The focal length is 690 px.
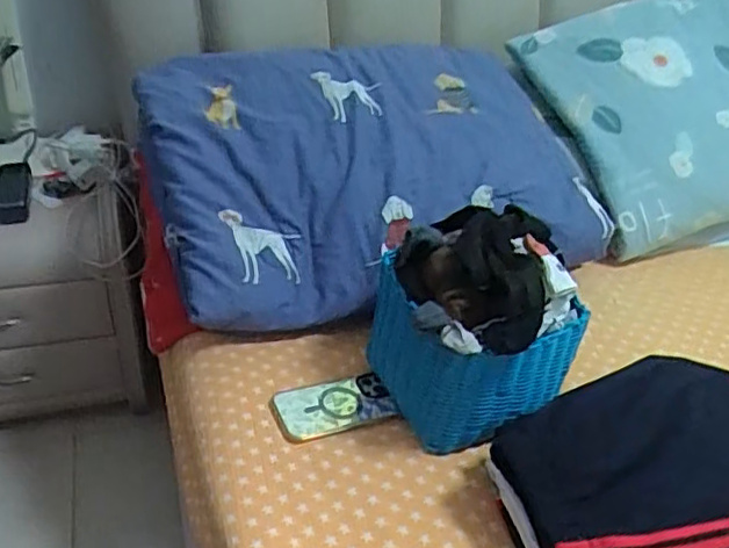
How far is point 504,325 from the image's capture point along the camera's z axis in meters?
0.725

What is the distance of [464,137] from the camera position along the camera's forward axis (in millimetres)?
1097

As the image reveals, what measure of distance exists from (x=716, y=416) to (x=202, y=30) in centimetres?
236.1

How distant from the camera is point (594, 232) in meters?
1.062

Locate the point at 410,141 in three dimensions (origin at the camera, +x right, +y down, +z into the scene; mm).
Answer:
(73, -211, 1090)

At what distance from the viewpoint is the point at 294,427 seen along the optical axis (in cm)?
83.3

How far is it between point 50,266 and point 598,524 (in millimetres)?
1027

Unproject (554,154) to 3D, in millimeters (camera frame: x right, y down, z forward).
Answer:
(318, -199, 1152)

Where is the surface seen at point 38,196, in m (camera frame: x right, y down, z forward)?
(-0.619, -0.147, 1.307)

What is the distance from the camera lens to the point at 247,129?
1.031 metres

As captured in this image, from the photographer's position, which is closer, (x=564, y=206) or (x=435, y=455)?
(x=435, y=455)

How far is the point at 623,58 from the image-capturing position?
49.96 inches

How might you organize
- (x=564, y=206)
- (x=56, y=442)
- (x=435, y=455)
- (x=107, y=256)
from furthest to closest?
(x=56, y=442), (x=107, y=256), (x=564, y=206), (x=435, y=455)

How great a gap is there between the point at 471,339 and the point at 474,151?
447 millimetres

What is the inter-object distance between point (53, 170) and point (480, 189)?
0.857 m

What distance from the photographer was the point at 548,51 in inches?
50.96

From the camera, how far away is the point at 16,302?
4.142 feet

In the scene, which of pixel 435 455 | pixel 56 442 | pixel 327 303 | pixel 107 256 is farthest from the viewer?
pixel 56 442

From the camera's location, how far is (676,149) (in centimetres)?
115.6

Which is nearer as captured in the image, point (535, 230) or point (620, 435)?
point (620, 435)

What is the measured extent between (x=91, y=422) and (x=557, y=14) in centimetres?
134.5

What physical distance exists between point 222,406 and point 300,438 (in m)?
0.110

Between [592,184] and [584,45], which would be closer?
[592,184]
